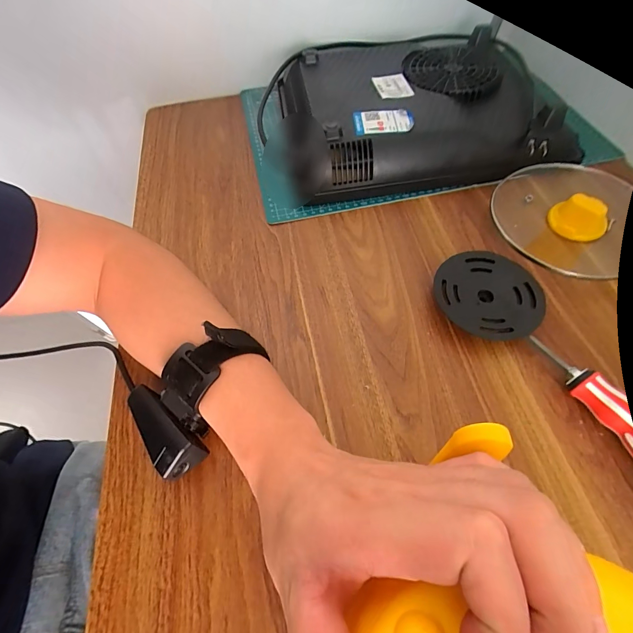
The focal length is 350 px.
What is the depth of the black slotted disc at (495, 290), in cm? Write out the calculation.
Endpoints: (433, 297), (545, 297)
Physical span ~ 10.3 cm
Span in the image = 545 - 433 = 112 px
Distance from the camera = focal length * physical span / span in the image = 350 * 10.3 / 112 = 32.2 cm
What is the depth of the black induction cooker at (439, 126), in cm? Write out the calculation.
Endpoints: (263, 144), (565, 106)
Physical span ~ 39.5 cm
Span in the image = sqrt((565 - 263)**2 + (144 - 106)**2) = 304 px
Distance from the camera = focal length * physical span / span in the image = 350 * 39.5 / 304 = 45.5 cm
